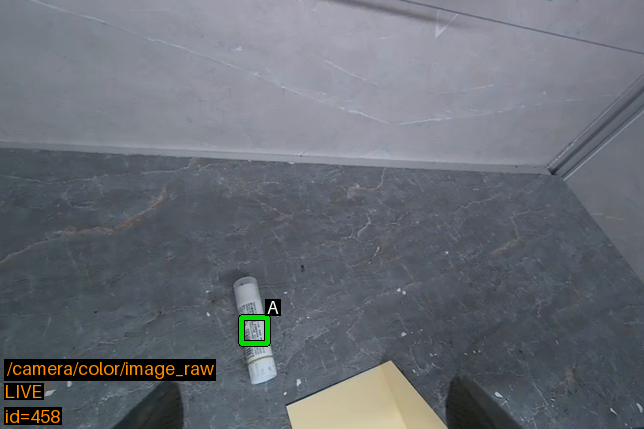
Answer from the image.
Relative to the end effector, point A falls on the left.
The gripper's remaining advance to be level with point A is 177 millimetres.
